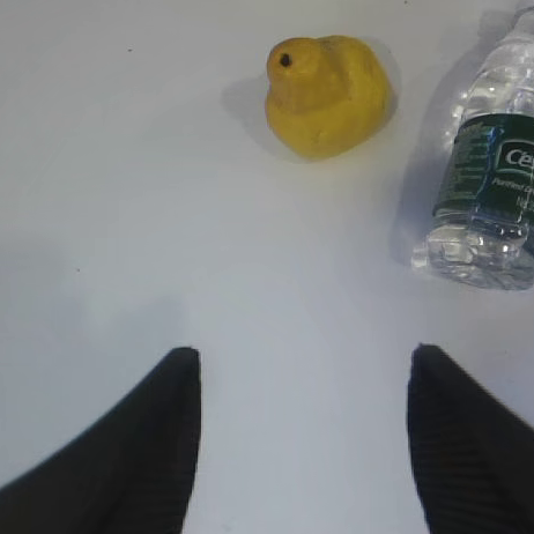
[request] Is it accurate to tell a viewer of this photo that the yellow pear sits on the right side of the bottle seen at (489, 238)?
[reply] No.
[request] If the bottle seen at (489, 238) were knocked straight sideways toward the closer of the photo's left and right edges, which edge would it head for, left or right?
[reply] Right.
